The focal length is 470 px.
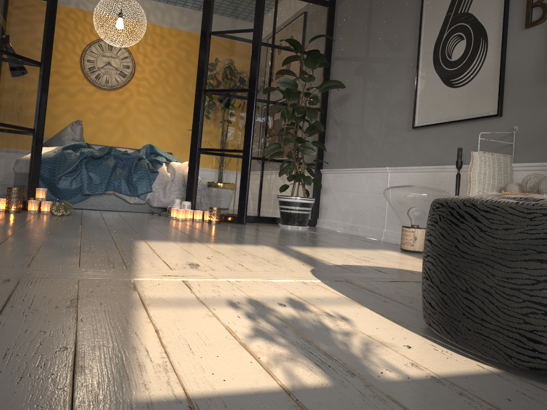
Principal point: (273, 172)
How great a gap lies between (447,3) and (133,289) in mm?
3022

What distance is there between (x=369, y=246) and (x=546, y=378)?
2.30 metres

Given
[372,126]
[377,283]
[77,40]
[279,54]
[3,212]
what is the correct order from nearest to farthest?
[377,283] < [3,212] < [372,126] < [279,54] < [77,40]

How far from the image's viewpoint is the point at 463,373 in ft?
2.95

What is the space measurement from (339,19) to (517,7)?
231cm

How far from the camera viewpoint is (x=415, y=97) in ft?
11.8

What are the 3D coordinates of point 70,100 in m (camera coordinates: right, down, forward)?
(-2.79, -0.99, 6.51)

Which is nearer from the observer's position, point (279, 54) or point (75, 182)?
point (75, 182)

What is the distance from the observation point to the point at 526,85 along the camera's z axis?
2721 millimetres

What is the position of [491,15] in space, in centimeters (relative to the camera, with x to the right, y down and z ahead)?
(138, -99, 299)

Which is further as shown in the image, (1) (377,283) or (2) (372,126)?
(2) (372,126)

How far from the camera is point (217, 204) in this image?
4.31m

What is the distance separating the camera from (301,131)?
4455 mm

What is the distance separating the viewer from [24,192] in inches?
152

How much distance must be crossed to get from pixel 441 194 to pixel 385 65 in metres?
1.53

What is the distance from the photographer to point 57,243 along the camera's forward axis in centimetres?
214

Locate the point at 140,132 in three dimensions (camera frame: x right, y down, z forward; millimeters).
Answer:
(-1933, -589, 6853)

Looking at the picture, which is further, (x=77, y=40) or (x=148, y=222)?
(x=77, y=40)

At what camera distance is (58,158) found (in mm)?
4460

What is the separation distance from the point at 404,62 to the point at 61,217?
9.61 ft

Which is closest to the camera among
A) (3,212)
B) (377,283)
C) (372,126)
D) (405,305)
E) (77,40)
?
(405,305)

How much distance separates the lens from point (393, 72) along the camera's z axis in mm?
3942

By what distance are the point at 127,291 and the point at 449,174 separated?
2505mm
